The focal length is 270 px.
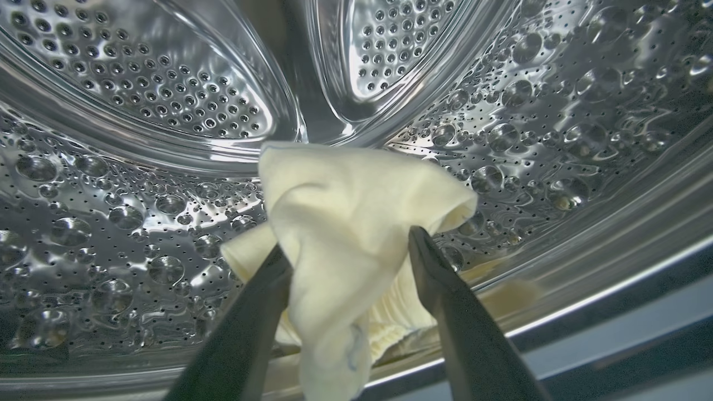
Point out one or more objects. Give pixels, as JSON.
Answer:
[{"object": "pale yellow garment", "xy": [345, 195]}]

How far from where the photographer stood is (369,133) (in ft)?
1.117
